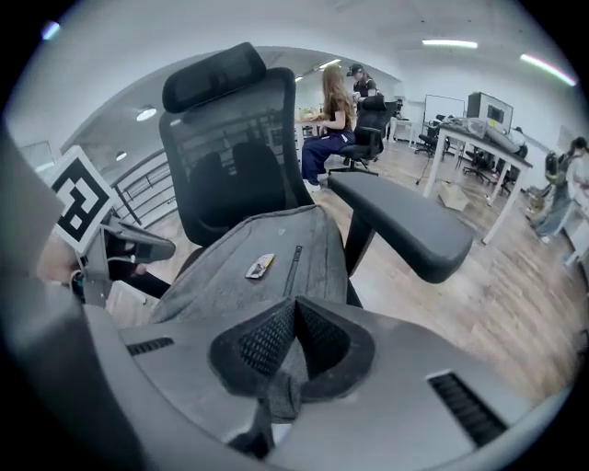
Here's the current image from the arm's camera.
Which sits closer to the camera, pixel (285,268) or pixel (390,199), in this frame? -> It's pixel (390,199).
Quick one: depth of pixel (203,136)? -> Maybe 13.5 inches.
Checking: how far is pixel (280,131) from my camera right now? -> Somewhere near 14.2 inches.
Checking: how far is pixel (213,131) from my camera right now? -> It's about 13.4 inches away.
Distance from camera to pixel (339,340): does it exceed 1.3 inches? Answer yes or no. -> Yes
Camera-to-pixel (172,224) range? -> It's about 60.7 inches away.
